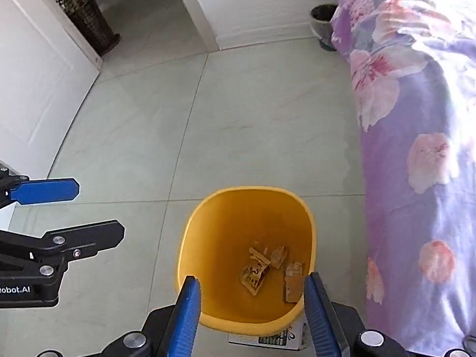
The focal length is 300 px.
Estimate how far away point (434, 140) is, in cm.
31.0
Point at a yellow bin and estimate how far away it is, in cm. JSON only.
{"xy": [202, 217], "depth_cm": 51.0}
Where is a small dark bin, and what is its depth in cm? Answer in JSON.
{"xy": [322, 18], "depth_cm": 104.2}
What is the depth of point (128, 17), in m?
1.882
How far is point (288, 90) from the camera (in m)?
1.066
